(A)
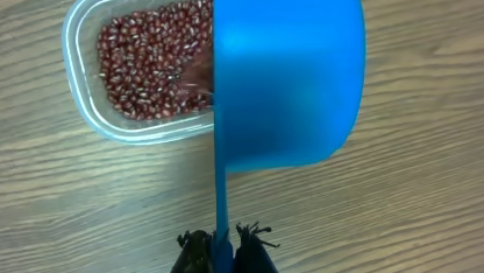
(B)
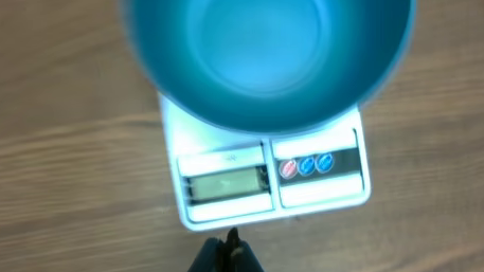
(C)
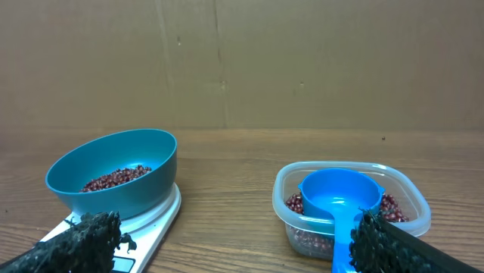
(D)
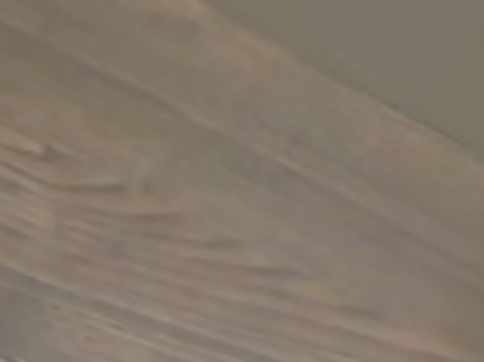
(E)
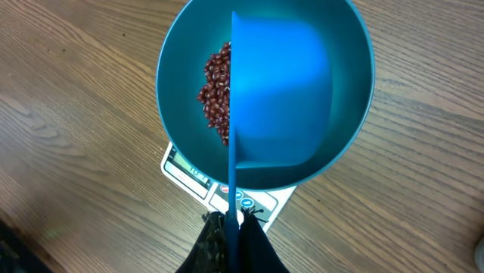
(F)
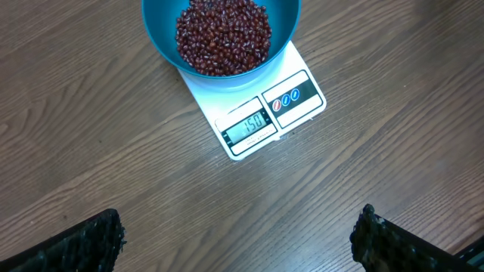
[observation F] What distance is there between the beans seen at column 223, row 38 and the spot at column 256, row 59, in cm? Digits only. 4.7
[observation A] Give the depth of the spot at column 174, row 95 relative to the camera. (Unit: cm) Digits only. 30.7
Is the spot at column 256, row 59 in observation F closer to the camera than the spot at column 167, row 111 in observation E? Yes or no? no
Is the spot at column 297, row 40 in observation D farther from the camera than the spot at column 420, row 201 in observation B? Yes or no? yes
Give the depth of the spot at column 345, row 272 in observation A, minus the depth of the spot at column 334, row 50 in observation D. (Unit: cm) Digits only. -23.3
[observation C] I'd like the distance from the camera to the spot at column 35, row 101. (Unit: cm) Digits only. 74.7
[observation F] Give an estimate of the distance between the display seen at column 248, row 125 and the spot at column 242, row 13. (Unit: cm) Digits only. 14.3
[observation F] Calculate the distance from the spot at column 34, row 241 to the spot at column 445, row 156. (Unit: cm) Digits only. 58.8
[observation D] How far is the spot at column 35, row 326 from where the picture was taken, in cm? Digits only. 31.1
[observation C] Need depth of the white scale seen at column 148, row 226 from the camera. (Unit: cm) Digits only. 32.0
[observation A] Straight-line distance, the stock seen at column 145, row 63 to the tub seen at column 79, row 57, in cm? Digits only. 5.6
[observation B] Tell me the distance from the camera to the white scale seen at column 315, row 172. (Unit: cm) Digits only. 27.5
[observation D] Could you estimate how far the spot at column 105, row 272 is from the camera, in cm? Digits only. 34.9
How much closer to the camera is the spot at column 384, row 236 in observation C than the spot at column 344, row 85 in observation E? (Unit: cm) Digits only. 11.6
